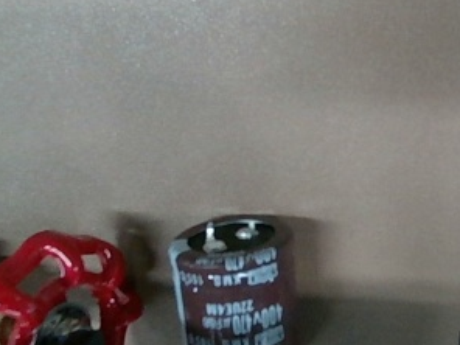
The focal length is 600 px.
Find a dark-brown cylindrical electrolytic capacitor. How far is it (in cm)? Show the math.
Position in the image: (232, 261)
Edge pixels: (184, 332), (298, 317)
Size in the image = sqrt((298 - 184)^2 + (332 - 317)^2) = 115 px
Physical size: about 2.7 cm
Depth = focal length * physical size / size in the image = 600 * 2.7 / 115 = 14.1 cm
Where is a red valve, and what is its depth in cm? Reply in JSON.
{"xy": [90, 263], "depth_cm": 16.0}
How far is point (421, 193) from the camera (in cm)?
15.2
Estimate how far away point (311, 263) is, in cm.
16.2
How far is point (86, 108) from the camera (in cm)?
16.2
